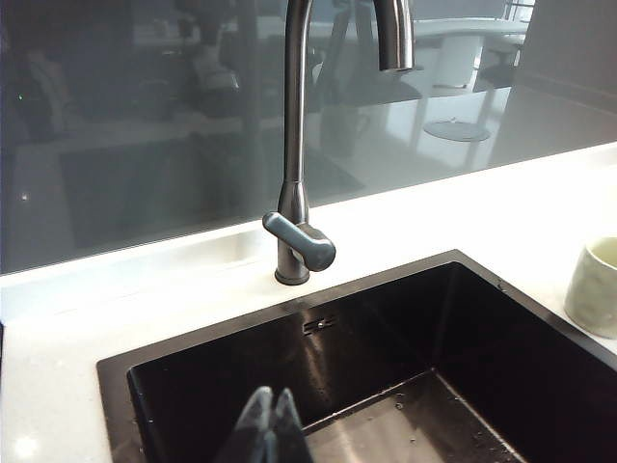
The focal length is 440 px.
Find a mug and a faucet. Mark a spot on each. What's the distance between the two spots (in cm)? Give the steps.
Mug: pixel (592, 293), depth ≈ 50.0 cm
Faucet: pixel (305, 250), depth ≈ 48.4 cm
Difference across the image ≈ 33.0 cm
Depth difference = 50.0 − 48.4 = 1.6 cm
Distance = √(difference across the image² + depth difference²) = √(33.0² + 1.6²) = 33.0 cm
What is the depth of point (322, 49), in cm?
55.3
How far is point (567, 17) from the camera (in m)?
0.743
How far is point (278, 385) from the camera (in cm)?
55.7
